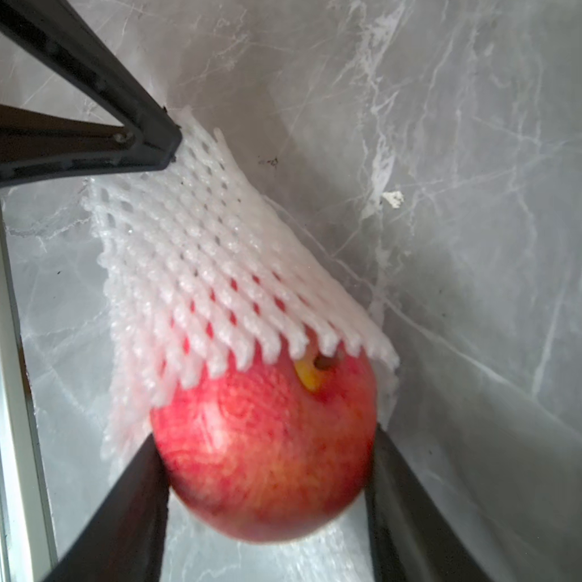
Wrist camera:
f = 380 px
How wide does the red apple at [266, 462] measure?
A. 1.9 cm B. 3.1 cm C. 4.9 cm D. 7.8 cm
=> C.
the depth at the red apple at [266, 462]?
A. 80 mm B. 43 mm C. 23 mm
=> A.
